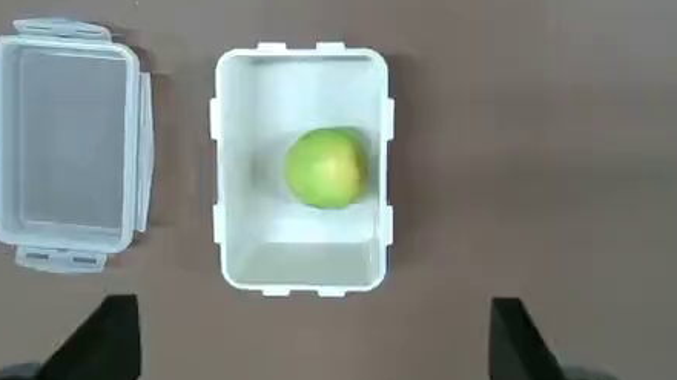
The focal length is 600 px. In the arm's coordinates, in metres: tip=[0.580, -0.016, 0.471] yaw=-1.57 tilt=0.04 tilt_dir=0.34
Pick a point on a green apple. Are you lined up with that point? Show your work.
Green apple: at (326, 166)
Going straight down, the gripper lands at: (355, 122)
Offset right in the image ≈ -0.026 m
Offset up in the image ≈ -0.035 m
Image right, in the arm's axes = (cos(yaw), sin(yaw)) = (cos(-1.57), sin(-1.57)) = (0.001, -1.000)
Image up, in the arm's axes = (-sin(yaw), cos(yaw)) = (1.000, 0.001)
Move = offset right × image right + offset up × image up = -0.026 × (0.001, -1.000) + (-0.035) × (1.000, 0.001) = (-0.035, 0.026) m
Goal = tip + move = (0.580, -0.016) + (-0.035, 0.026) = (0.545, 0.010) m
Length of the move = √((-0.035)² + 0.026²) = 0.044 m
Lined up (within 0.02 m)? 0.044 ≥ 0.02, so no
